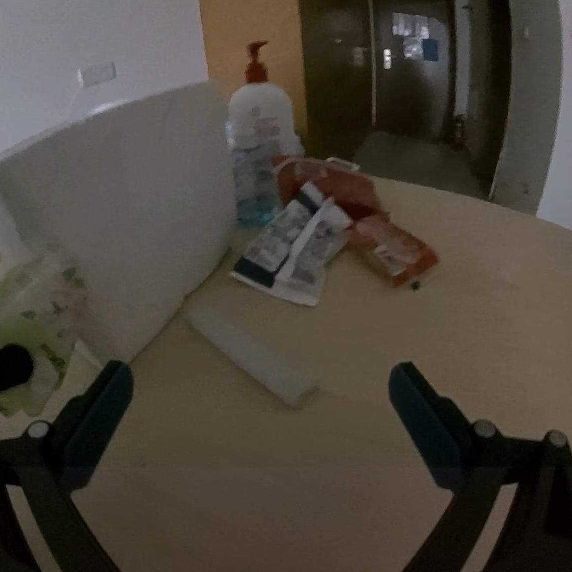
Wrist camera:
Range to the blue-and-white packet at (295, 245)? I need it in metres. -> 0.262
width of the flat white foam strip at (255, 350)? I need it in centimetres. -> 2.4
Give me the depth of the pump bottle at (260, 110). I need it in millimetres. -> 320
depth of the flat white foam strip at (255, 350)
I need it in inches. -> 8.1
